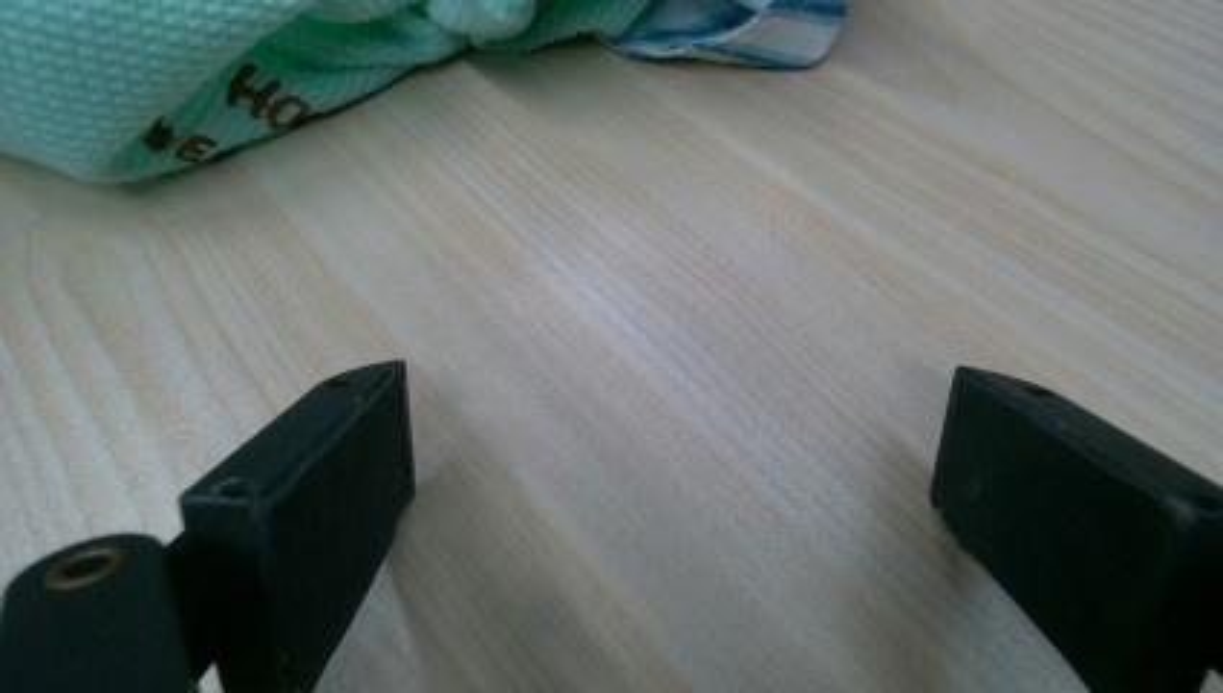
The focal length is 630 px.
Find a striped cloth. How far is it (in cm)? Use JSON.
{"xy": [739, 33], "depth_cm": 14.0}
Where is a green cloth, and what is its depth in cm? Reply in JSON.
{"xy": [151, 82], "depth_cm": 11.4}
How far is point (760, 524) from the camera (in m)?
0.099
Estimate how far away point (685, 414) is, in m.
0.108
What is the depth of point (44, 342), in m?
0.115
